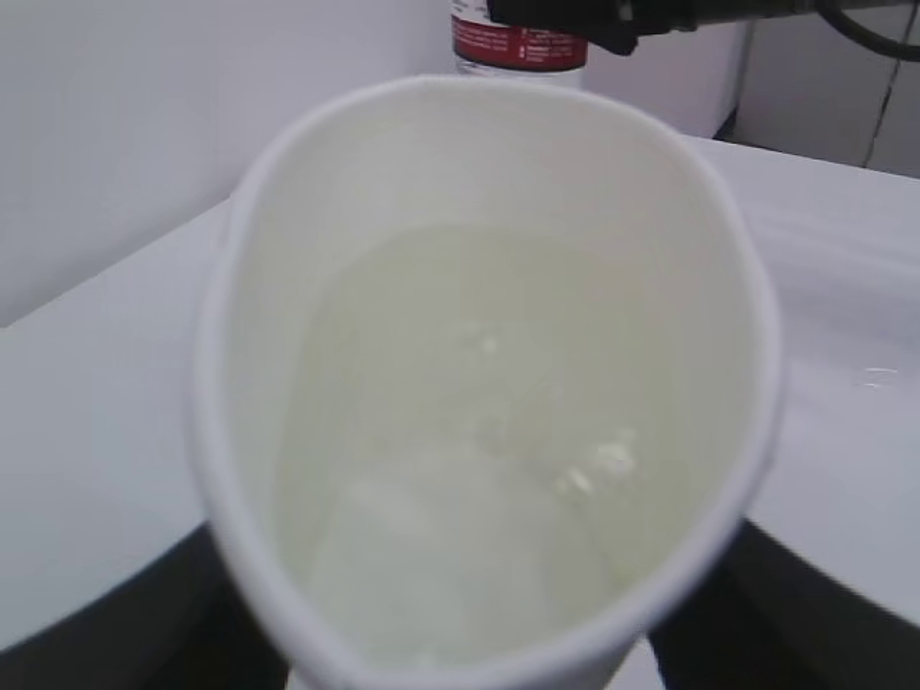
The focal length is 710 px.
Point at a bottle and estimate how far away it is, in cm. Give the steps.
Position in the image: (490, 49)
Endpoints: (453, 34), (587, 51)
Apparent size = √((587 − 453)² + (51 − 34)²) = 135 px
Actual size ≈ 6.7 cm
Depth = focal length × actual size / apparent size = 710 × 6.7 / 135 = 35.2 cm
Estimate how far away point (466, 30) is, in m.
0.350
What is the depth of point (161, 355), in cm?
40.3
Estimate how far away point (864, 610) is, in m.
0.071
